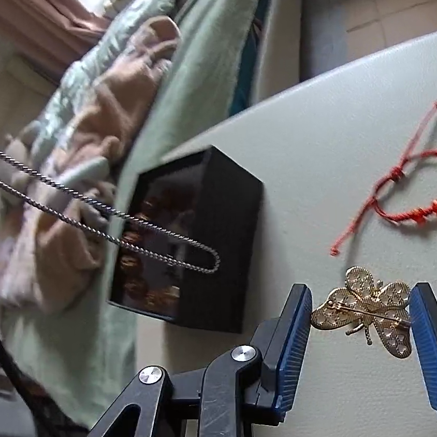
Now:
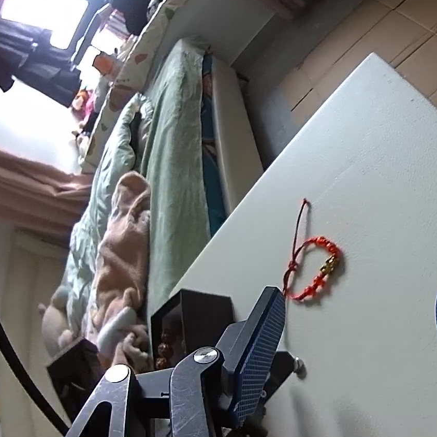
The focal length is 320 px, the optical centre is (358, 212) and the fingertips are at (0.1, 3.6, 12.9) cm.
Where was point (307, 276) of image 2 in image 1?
[416, 194]
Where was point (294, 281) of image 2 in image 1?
[390, 194]
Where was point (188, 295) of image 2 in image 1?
[214, 160]
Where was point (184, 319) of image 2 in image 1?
[200, 188]
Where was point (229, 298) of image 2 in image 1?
[261, 183]
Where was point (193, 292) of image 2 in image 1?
[224, 157]
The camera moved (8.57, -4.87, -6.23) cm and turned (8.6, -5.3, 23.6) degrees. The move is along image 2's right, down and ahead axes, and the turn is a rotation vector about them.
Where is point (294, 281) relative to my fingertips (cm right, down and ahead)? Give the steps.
In image 1: (390, 194)
Lens distortion: small
Corrected for the turn = (390, 194) rotated by (-8.6, 5.3, -23.6) degrees = (419, 223)
Parallax in x = 419 - 294 = 125 px
Pixels from centre = 419 - 358 = 61 px
Depth = (focal length * move right - pixels from centre * move ahead) / parallax = (320 * 8.57 - 61 * (-6.23)) / 125 = (2742.4 - (-380.03)) / 125 = 3122.43 / 125 = 25.0 cm
Right of the camera ~ -5.2 cm
Down from the camera ~ 5.5 cm
From the fingertips = (right, down, depth) - fingertips = (-5.2, 5.5, 25.0) - (0.1, 3.6, 12.9) = (-5.3, 1.9, 12.1) cm
Is that point where the fingertips would close? no
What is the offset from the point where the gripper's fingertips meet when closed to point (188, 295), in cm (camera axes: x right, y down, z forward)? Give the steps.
In image 1: (214, 160)
Lens distortion: too large to triangulate
Depth ~ 27.0 cm
Right of the camera ~ -16.5 cm
Down from the camera ~ 8.0 cm
From the fingertips = (right, down, depth) - fingertips = (-16.5, 8.0, 27.0) - (0.1, 3.6, 12.9) = (-16.6, 4.4, 14.1) cm
Is that point where the fingertips would close? no
